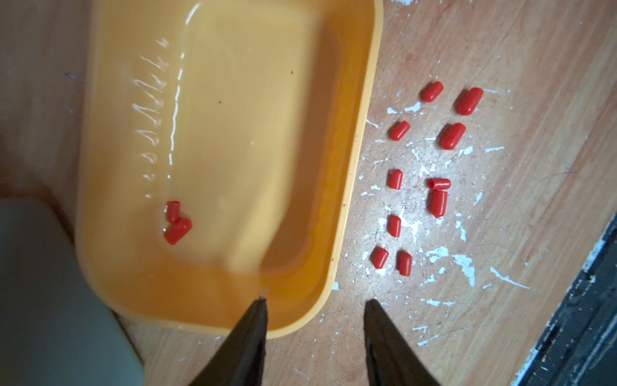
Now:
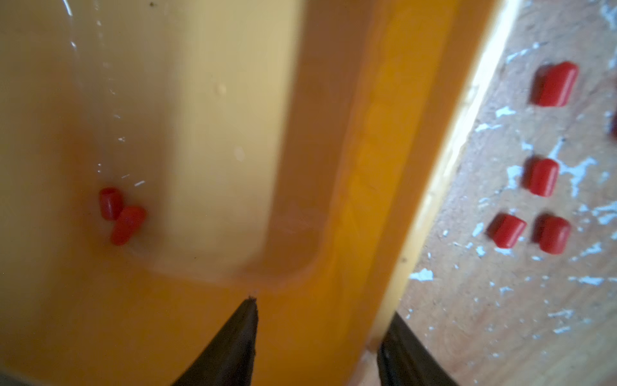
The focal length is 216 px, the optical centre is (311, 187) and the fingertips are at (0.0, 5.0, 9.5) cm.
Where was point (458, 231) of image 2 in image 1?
[354, 255]
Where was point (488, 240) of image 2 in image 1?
[371, 264]
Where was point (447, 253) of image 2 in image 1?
[348, 270]
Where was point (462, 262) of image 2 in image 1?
[356, 278]
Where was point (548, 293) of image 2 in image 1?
[410, 310]
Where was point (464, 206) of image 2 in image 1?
[357, 238]
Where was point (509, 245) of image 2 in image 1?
[380, 266]
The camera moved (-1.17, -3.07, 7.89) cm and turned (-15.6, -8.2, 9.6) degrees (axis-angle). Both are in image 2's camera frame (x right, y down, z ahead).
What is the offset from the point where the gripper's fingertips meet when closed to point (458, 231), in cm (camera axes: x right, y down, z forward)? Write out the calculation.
In image 1: (354, 255)
Lens distortion: small
With the camera's turn undone = (354, 255) rotated by (15.6, 8.2, -9.6) degrees = (391, 185)
Disparity in x = 391 - 458 = -67 px
Pixels from centre = 391 - 311 = 80 px
Depth = (focal length * move right - pixels from centre * move ahead) / disparity = (216 * (-1.17) - 80 * 7.89) / (-67) = (-252.72 - 631.2) / (-67) = -883.92 / (-67) = 13.2 cm
Right of the camera: about 9.0 cm
Down from the camera: about 2.5 cm
Offset = (right, down, depth) - fingertips = (9.0, 2.5, 13.2) - (0.0, 5.0, 9.5) = (9.0, -2.5, 3.7) cm
Between the fingers? no
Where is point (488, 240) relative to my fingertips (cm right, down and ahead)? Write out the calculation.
In image 1: (371, 264)
Lens distortion: small
With the camera's turn undone = (371, 264) rotated by (15.6, 8.2, -9.6) degrees = (409, 191)
Disparity in x = 409 - 488 = -79 px
Pixels from centre = 409 - 311 = 98 px
Depth = (focal length * move right - pixels from centre * move ahead) / disparity = (216 * (-1.17) - 98 * 7.89) / (-79) = (-252.72 - 773.22) / (-79) = -1025.94 / (-79) = 13.0 cm
Right of the camera: about 10.7 cm
Down from the camera: about 3.0 cm
Offset = (right, down, depth) - fingertips = (10.7, 3.0, 13.0) - (0.0, 5.0, 9.5) = (10.7, -2.0, 3.5) cm
Between the fingers? no
